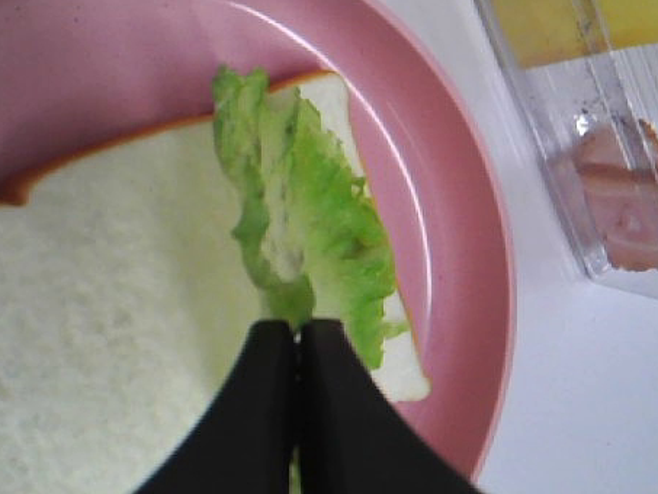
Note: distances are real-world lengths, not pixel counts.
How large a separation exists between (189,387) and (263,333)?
87mm

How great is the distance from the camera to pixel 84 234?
178 mm

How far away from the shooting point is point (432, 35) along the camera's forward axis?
26.1 centimetres

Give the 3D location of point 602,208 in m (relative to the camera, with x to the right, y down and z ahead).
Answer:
(0.102, -0.015, 0.277)

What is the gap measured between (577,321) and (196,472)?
0.256m

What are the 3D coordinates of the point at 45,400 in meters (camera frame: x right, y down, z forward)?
(-0.069, 0.037, 0.176)

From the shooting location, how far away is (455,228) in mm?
242

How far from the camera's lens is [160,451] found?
190 millimetres

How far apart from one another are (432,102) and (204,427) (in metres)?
0.161

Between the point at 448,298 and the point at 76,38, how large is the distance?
0.472ft

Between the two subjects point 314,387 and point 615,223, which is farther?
point 615,223

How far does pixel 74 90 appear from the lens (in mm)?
193

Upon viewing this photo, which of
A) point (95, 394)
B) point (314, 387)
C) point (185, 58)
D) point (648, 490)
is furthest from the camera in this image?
point (648, 490)

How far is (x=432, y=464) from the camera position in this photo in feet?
0.260

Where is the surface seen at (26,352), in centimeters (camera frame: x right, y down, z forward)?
(-7.3, 2.5, 17.4)

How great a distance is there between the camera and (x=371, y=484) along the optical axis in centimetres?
7.5

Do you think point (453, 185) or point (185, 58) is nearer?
point (185, 58)

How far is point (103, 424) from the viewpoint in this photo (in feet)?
0.598

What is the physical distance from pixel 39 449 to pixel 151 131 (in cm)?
8.3

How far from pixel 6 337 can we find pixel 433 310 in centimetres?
13.6

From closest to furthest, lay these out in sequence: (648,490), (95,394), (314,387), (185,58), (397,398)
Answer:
(314,387) < (95,394) < (185,58) < (397,398) < (648,490)

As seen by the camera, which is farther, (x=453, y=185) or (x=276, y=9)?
(x=453, y=185)

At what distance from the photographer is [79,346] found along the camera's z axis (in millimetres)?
179
